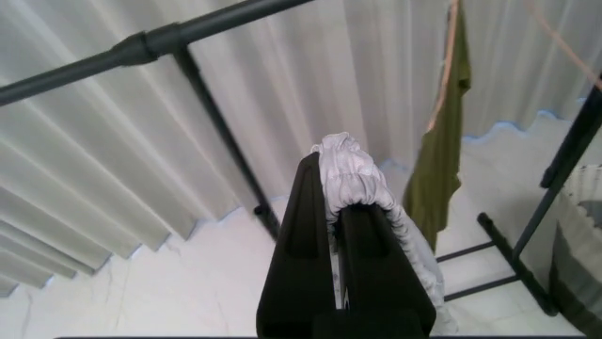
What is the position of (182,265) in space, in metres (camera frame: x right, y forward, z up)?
(-0.559, 1.465, -0.451)

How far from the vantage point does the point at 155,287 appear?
56.21 inches

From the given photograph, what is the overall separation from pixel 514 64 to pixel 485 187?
522 millimetres

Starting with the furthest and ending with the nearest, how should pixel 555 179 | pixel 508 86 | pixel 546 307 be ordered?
pixel 508 86 → pixel 546 307 → pixel 555 179

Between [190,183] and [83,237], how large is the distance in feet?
2.05

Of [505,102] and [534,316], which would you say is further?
[505,102]

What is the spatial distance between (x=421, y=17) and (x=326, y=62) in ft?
1.14

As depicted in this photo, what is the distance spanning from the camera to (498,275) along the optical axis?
108.6 centimetres

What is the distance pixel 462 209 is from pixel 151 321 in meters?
1.43

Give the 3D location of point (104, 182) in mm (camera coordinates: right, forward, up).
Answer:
(-778, 1209, -41)

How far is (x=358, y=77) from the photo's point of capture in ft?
3.65

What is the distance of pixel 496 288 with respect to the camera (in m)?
1.06

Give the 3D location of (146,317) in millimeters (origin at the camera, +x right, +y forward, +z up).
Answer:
(-680, 1344, -651)

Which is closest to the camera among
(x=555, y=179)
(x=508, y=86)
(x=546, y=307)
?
(x=555, y=179)

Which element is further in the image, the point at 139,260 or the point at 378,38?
the point at 139,260

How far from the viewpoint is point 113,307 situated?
4.666ft

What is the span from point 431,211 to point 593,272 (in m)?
0.44

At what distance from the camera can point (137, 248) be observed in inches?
62.25

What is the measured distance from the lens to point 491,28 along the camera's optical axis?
3.570ft

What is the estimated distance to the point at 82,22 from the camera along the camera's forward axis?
80.5 centimetres

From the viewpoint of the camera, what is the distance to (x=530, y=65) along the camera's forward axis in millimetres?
1234

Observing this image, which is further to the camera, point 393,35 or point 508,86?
point 508,86

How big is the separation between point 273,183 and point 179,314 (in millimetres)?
708
